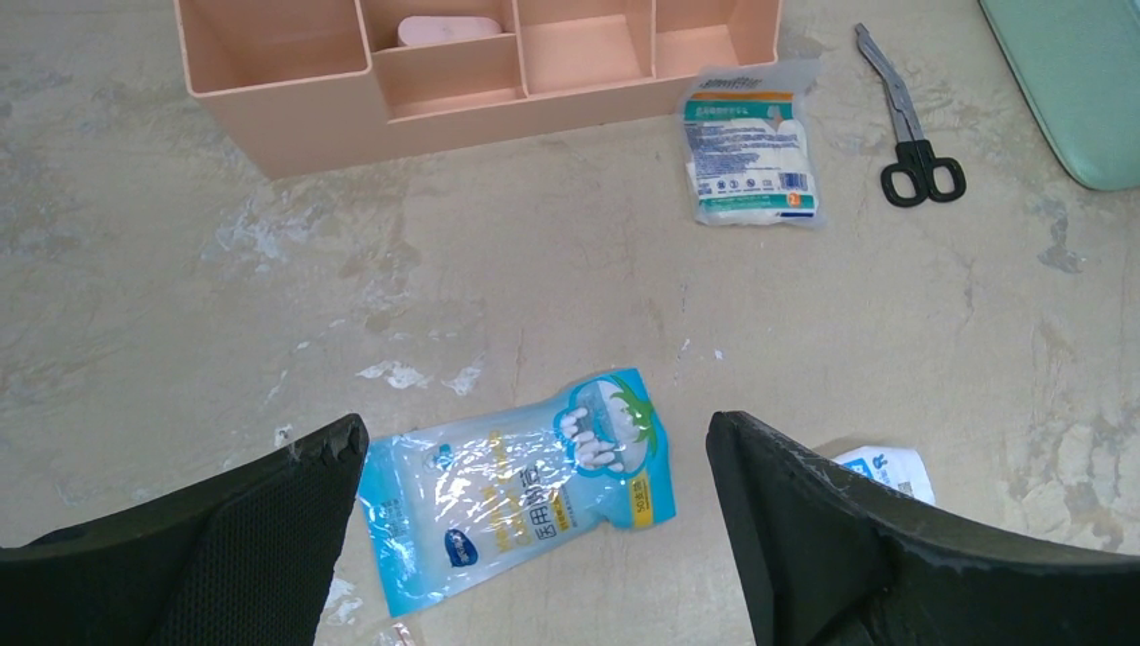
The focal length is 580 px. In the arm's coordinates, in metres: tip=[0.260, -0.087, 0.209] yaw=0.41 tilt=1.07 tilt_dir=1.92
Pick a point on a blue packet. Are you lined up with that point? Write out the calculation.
Blue packet: pixel (484, 487)
Spot straight below the gripper: (525, 448)
Gap right in the image ≈ -0.021 m
Gap up in the image ≈ -0.021 m
Image right, in the arm's axes = (cos(yaw), sin(yaw)) = (cos(0.41), sin(0.41)) = (0.917, 0.399)
Image up, in the arm's axes = (-sin(yaw), cos(yaw)) = (-0.399, 0.917)
Move = gap right * image right + gap up * image up = -0.021 * (0.917, 0.399) + (-0.021) * (-0.399, 0.917) = (-0.011, -0.028) m
Target = tip + move = (0.260, -0.087) + (-0.011, -0.028) = (0.249, -0.115) m
Distance to move = sqrt((-0.011)^2 + (-0.028)^2) = 0.030 m
Lined up (within 0.02 m)? 0.030 >= 0.02, so no
